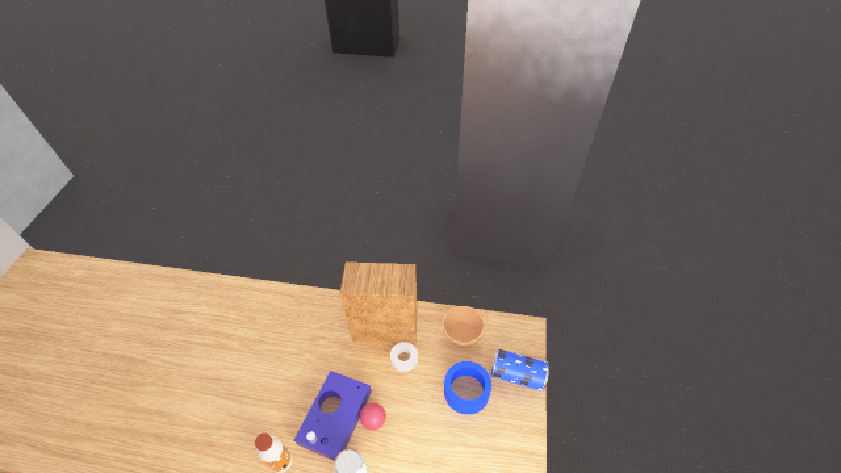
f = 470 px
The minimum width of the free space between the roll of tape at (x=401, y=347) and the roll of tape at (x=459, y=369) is 81 mm.
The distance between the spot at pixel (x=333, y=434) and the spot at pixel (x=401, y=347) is 248 mm.
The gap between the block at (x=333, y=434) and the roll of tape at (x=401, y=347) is 76 mm.
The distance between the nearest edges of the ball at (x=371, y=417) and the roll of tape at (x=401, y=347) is 99 mm.
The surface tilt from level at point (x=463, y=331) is 0°.
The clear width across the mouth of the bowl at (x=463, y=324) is 95 mm.
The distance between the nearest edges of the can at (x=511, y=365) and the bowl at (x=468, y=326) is 48 mm.
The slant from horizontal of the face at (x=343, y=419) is 1°.
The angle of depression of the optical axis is 51°.
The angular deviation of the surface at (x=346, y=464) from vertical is 90°.
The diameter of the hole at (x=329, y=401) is 50 mm.
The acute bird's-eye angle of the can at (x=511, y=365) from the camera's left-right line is 17°.
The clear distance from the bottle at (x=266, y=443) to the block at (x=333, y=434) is 20 mm.
